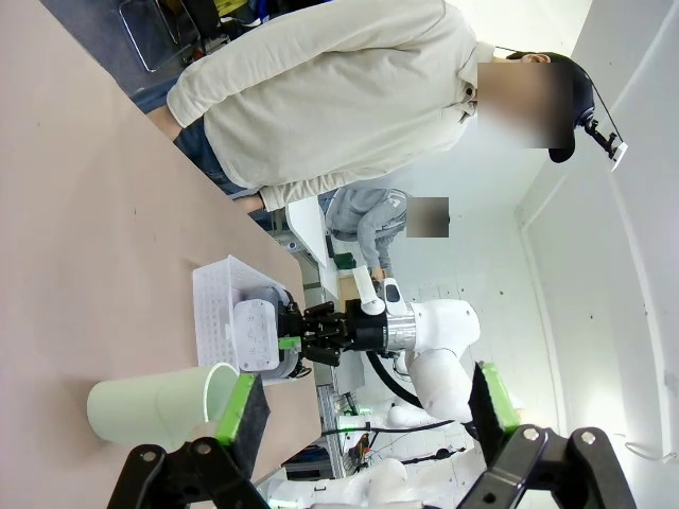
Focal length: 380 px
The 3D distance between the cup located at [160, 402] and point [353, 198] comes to 224.1 cm.
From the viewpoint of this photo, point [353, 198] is 246.1 cm away.
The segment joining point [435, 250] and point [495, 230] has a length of 65.2 cm.
